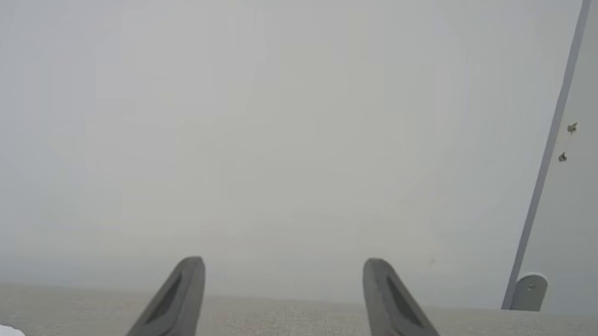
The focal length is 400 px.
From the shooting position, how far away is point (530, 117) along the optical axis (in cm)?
46.0

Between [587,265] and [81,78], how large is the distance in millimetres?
700

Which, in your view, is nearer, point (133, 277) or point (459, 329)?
point (459, 329)

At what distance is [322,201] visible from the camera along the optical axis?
516 mm

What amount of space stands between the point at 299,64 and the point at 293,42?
24 mm

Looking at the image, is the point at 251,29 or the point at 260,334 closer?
the point at 260,334

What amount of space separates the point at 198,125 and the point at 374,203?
0.238 meters

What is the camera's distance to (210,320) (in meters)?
0.352

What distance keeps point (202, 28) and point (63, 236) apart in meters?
0.362

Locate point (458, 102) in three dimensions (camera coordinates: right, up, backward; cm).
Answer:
(17.4, 7.0, -46.2)

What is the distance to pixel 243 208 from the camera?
53.0 centimetres

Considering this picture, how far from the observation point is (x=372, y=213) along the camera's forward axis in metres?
0.514

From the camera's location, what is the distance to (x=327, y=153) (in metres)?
0.496

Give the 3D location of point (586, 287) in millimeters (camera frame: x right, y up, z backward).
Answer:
(400, -165, -553)

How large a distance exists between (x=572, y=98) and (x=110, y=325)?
21.20 inches

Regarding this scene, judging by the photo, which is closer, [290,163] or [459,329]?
[459,329]

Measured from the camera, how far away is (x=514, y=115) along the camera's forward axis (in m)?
0.461

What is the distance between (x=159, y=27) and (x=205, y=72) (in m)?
0.069

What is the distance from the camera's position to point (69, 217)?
0.558m

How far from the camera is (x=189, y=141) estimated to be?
50.9cm

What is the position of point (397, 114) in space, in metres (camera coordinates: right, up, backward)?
(0.110, 0.060, -0.473)
